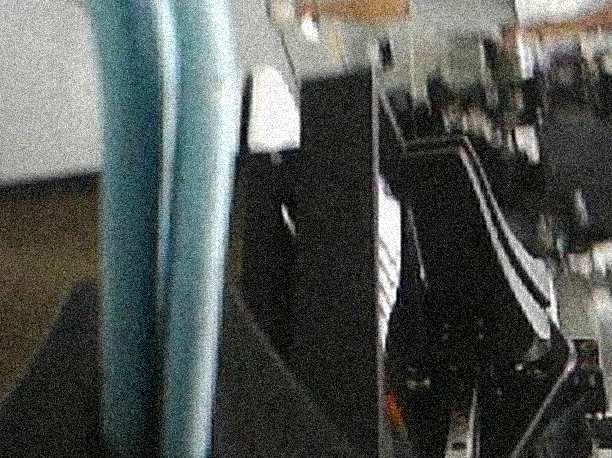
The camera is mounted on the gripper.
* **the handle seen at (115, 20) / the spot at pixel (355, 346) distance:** 28 cm.
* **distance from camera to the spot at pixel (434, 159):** 39 cm.
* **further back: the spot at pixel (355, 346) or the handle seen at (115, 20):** The spot at pixel (355, 346).
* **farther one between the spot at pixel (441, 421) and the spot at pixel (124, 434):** The spot at pixel (441, 421).
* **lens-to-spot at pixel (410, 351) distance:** 41 cm.
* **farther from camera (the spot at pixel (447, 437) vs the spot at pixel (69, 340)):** The spot at pixel (447, 437).
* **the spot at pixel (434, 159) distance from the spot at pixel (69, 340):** 30 cm.
